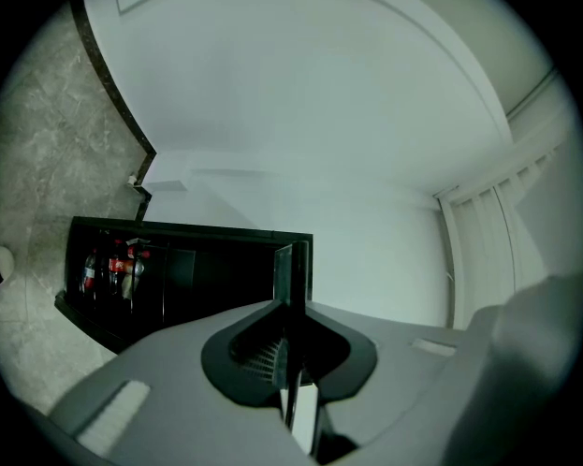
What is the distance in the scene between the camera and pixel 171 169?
0.686m

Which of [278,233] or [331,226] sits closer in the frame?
[278,233]

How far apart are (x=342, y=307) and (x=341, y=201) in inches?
26.06

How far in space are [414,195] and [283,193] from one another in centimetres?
125.2

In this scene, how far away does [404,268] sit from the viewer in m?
0.897

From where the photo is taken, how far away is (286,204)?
82.2cm

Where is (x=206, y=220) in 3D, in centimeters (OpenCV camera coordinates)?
(-47.5, -7.2, 71.6)

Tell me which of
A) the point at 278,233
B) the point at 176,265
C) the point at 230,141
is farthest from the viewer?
the point at 230,141

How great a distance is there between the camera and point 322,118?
22.85 inches

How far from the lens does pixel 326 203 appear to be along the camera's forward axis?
875 mm

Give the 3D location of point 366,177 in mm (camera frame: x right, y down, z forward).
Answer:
(578, -431, 980)

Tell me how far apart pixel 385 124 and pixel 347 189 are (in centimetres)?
47.1

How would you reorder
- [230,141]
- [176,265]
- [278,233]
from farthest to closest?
1. [230,141]
2. [176,265]
3. [278,233]

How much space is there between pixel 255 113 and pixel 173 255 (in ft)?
2.607

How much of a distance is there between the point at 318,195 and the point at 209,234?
710 mm

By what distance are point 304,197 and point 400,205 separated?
87.2 centimetres

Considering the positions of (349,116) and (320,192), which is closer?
(349,116)

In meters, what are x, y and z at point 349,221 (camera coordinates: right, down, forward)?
(0.377, -0.077, 0.880)

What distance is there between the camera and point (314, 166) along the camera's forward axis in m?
0.882

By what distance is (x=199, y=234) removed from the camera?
13.12 inches

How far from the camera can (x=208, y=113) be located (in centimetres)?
51.4

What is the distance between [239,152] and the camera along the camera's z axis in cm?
78.4

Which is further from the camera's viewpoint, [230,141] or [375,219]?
[375,219]
